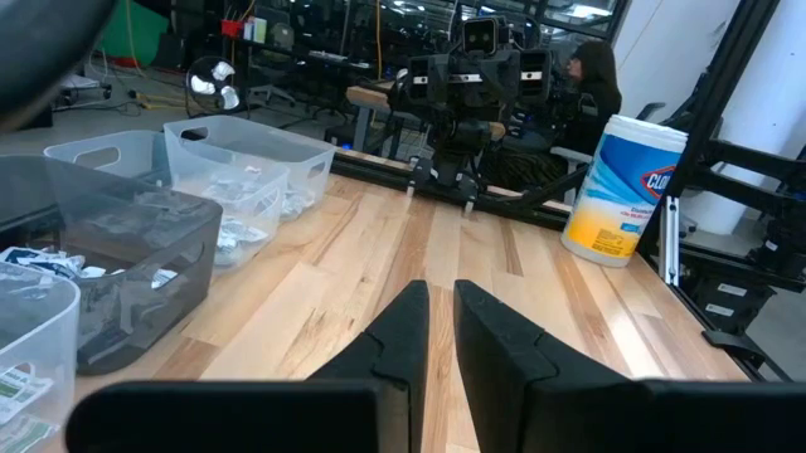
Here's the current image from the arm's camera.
How far should I advance the hand so its fingertips are level with the dark bin at (141, 227)? (Unit: centimetres) -> Roughly 24.4 centimeters
Looking at the image, is the dark bin at (141, 227) situated on the gripper's left or right? -> Left
